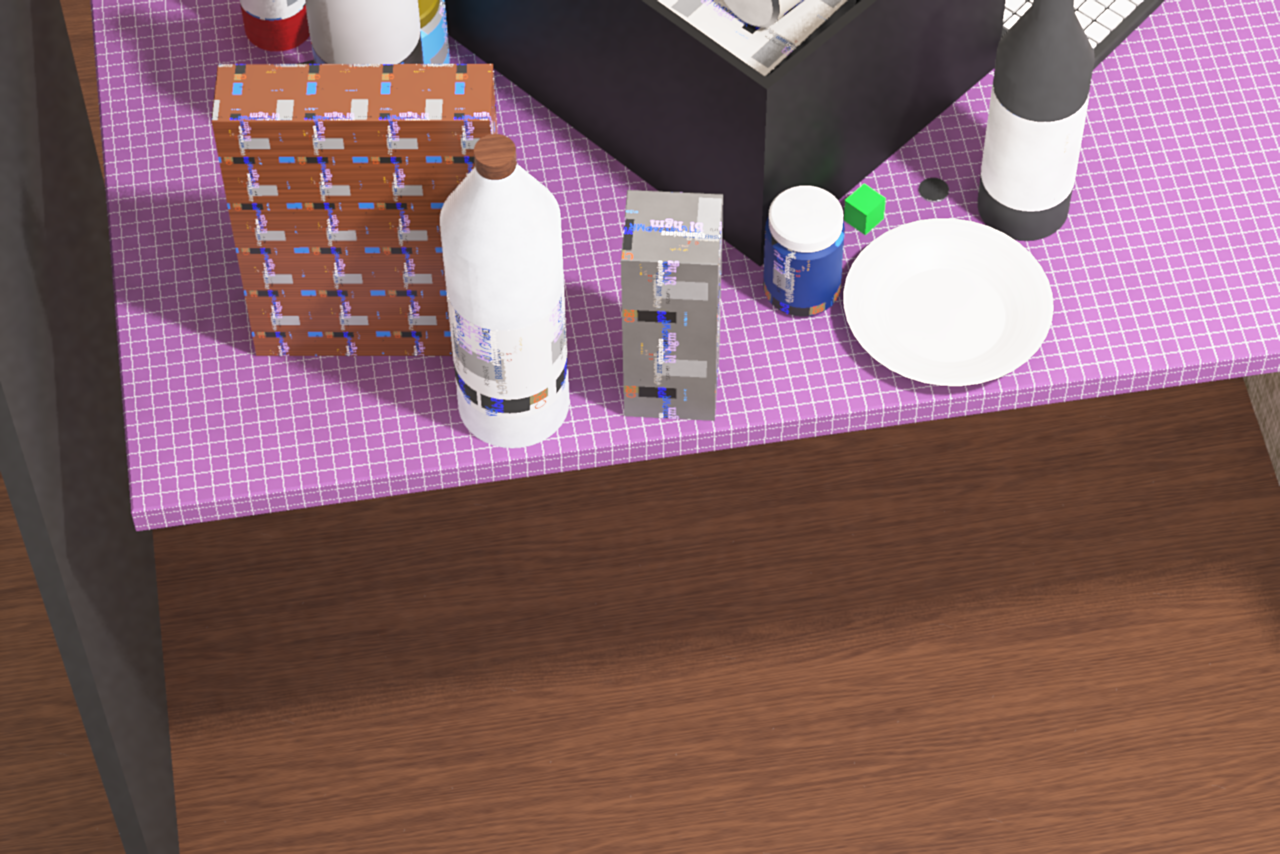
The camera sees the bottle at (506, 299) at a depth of 2.23 m.
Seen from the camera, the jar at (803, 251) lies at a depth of 2.38 m.
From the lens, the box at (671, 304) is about 2.28 m away.
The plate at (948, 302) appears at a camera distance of 2.46 m.
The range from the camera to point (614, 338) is 2.45 m.
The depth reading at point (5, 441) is 2.24 m.
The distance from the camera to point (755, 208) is 2.43 m.
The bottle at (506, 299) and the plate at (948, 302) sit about 0.42 m from each other.
